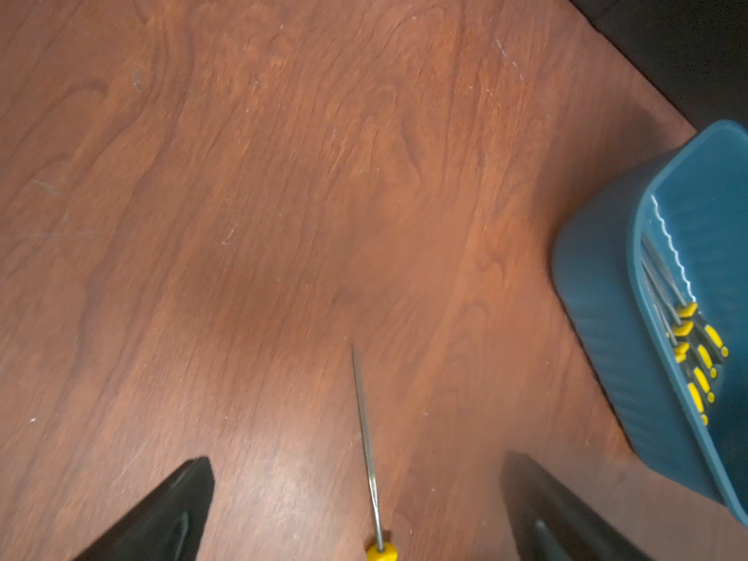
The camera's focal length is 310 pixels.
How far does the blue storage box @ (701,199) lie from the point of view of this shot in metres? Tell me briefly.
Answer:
The camera is separated from the blue storage box @ (701,199) by 0.26 m.
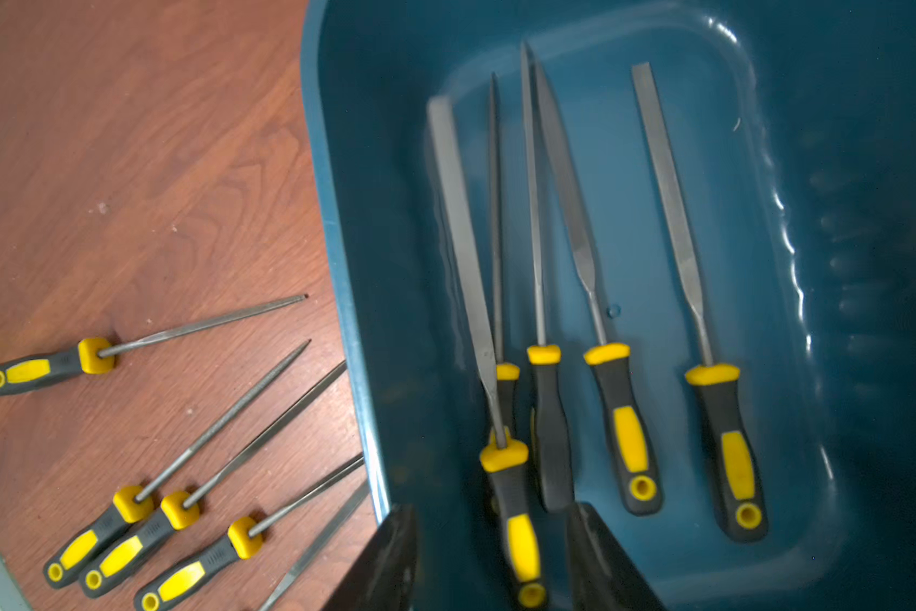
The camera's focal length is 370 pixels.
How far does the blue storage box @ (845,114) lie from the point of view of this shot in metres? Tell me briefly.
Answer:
The camera is separated from the blue storage box @ (845,114) by 0.11 m.
